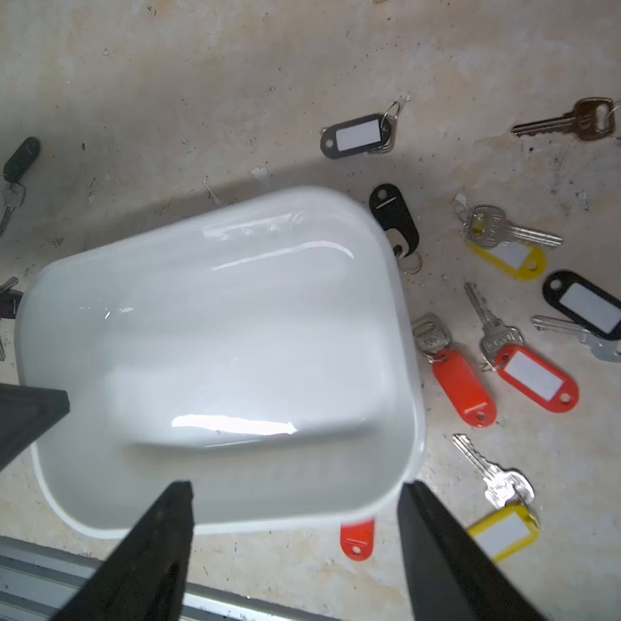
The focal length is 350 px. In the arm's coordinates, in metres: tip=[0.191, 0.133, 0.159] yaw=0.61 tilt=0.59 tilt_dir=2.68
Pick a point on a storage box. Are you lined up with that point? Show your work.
Storage box: at (213, 349)
Spot straight below the gripper: (353, 395)
Offset right in the picture ≈ -0.102 m
Offset up in the picture ≈ 0.026 m
Picture right, in the arm's axes = (cos(yaw), sin(yaw)) = (cos(0.61), sin(0.61)) = (0.820, 0.573)
Picture up, in the arm's axes = (-sin(yaw), cos(yaw)) = (-0.573, 0.820)
Move = offset right × picture right + offset up × picture up = -0.102 × (0.820, 0.573) + 0.026 × (-0.573, 0.820) = (-0.099, -0.037) m
Target = tip + move = (0.191, 0.133) + (-0.099, -0.037) = (0.092, 0.096) m
Distance to move = √((-0.099)² + (-0.037)²) = 0.106 m
Lined up (within 0.02 m)? 0.106 ≥ 0.02, so no
